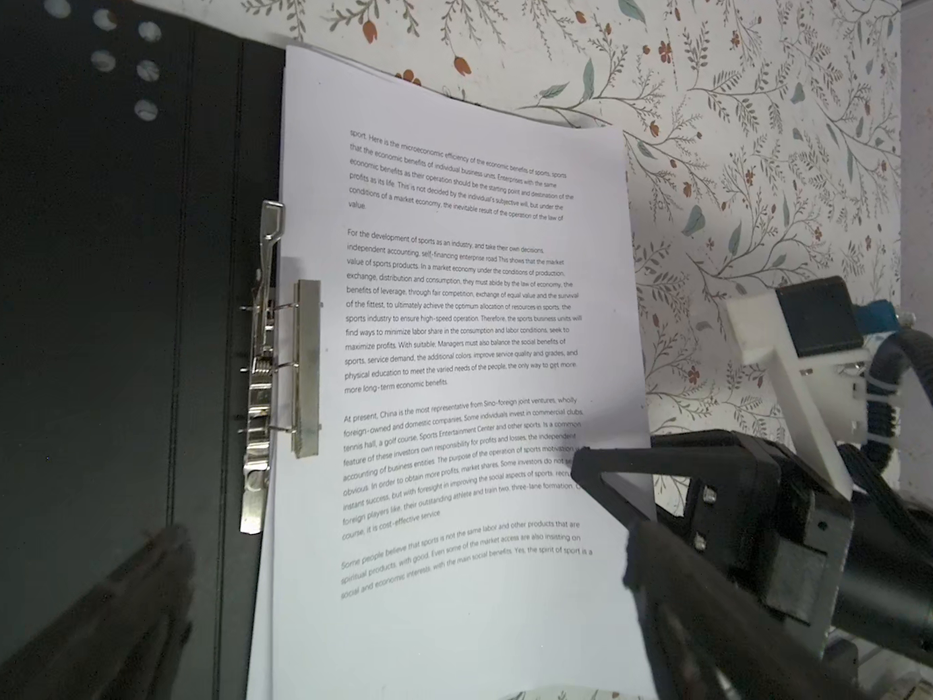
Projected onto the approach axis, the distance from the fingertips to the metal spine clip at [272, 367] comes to 9.8 centimetres.
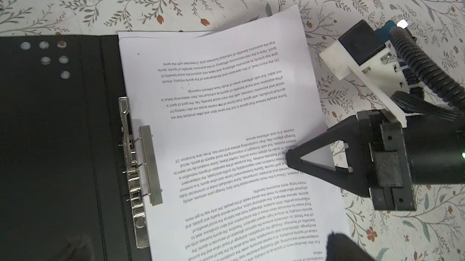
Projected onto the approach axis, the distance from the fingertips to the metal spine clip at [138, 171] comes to 12.4 centimetres.
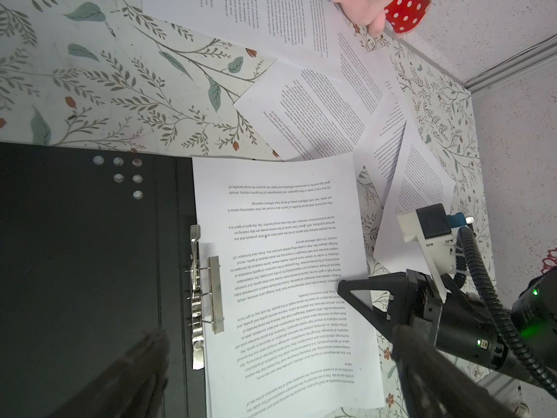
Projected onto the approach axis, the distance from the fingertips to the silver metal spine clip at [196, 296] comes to 11.5 centimetres.
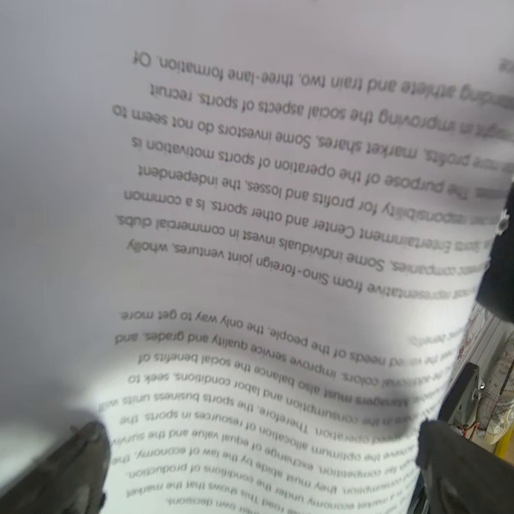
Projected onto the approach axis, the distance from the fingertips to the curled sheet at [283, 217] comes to 3.2 centimetres.
